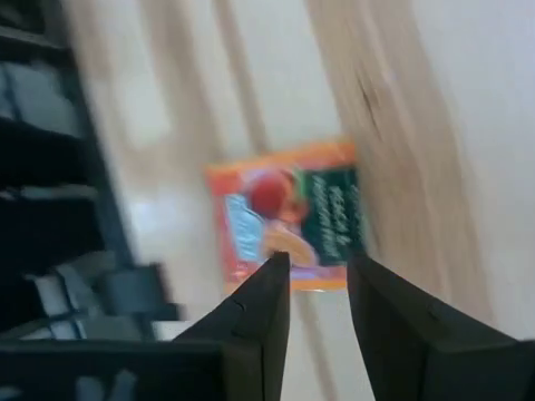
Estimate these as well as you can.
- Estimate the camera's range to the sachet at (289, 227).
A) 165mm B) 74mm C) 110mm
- A) 165mm
